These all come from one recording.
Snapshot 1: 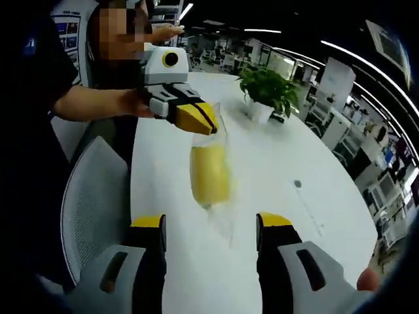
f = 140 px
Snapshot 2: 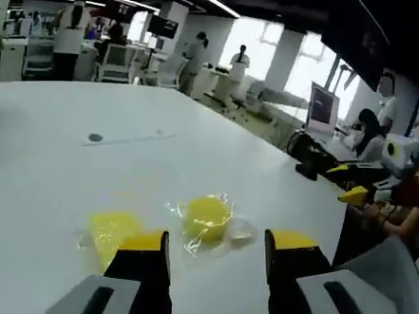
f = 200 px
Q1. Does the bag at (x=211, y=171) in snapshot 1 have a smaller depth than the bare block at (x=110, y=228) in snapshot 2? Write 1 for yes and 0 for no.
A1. 1

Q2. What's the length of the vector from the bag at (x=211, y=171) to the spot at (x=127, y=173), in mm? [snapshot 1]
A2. 368

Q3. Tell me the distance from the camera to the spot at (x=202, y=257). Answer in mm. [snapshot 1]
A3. 267

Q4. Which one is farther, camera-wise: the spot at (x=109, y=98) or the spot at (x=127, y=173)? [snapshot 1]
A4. spot at (x=127, y=173)

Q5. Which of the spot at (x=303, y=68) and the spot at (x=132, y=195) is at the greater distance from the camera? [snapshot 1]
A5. spot at (x=303, y=68)

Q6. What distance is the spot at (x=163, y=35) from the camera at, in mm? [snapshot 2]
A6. 3142

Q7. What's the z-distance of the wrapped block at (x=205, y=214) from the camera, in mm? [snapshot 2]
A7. 322

